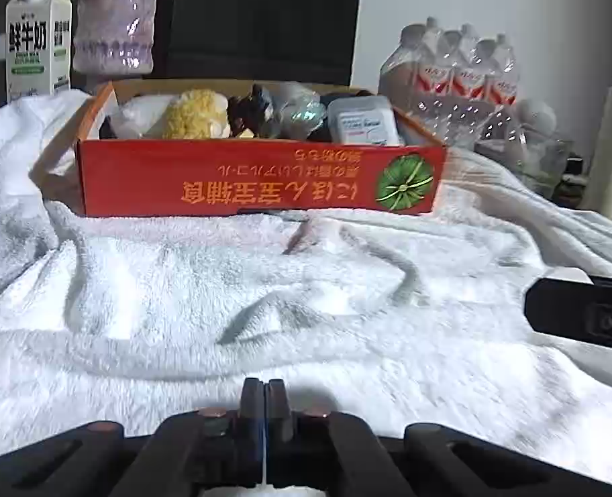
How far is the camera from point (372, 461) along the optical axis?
7.8cm

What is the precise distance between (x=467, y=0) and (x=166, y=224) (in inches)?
24.12

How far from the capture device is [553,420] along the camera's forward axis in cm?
22.2

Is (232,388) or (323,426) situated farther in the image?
(232,388)

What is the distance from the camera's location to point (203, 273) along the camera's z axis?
29.8cm

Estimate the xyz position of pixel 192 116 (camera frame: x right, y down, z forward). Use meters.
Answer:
(-0.097, -0.115, 0.416)

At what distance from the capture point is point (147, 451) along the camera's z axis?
79 millimetres

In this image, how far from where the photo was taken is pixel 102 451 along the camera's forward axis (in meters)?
0.077

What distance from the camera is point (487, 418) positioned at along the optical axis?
8.88 inches

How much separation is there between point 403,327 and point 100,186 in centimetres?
25.6

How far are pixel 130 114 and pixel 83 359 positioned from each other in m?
0.296

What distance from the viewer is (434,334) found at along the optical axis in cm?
27.0

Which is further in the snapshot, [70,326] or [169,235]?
[169,235]

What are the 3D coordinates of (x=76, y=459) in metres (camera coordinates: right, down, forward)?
(-0.039, 0.036, 0.074)

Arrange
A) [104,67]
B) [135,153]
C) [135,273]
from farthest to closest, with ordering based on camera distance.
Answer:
1. [104,67]
2. [135,153]
3. [135,273]

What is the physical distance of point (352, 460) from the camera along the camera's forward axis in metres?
0.079

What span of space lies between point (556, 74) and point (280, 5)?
1.625ft

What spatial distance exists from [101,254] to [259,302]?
96 mm

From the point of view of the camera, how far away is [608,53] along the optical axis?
0.747m

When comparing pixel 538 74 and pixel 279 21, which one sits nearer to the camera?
pixel 279 21

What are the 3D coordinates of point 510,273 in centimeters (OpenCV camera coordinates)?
(15.1, 1.8, 34.9)

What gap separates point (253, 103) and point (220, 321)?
12.10 inches

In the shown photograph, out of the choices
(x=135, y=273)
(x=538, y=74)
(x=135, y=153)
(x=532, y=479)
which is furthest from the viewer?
(x=538, y=74)
